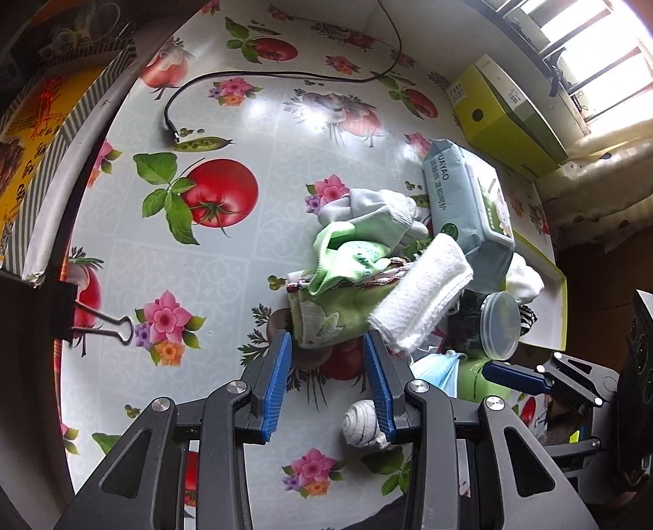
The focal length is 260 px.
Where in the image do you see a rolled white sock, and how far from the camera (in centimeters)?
(360, 423), 16.7 centimeters

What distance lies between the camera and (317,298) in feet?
0.572

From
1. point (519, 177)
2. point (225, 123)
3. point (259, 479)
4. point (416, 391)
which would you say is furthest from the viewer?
point (519, 177)

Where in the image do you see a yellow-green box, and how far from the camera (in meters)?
[507,117], 0.285 meters

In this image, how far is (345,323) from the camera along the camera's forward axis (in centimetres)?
18.4

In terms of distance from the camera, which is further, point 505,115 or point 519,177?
point 519,177

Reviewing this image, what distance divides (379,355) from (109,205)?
0.238 meters

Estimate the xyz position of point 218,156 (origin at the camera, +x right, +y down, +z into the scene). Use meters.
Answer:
(-0.099, -0.101, 0.208)

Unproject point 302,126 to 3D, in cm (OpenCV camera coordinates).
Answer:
(-2.5, -14.8, 24.6)

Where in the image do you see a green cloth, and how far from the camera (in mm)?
[348, 255], 161 mm

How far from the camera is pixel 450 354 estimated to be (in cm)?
22.2

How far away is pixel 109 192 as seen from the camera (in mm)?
163

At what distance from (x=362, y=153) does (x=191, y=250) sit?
202 mm

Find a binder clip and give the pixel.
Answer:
(63, 311)

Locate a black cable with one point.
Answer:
[242, 72]

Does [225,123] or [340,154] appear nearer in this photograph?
[225,123]

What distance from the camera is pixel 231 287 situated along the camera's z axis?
0.191 m

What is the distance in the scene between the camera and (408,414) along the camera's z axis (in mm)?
69

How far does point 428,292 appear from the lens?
18.1cm

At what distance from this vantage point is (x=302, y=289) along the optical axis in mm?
171

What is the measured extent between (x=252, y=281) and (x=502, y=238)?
0.807ft

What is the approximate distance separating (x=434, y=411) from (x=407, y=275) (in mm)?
132

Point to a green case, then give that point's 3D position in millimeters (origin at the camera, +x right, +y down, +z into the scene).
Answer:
[474, 381], at (145, 113, 204)
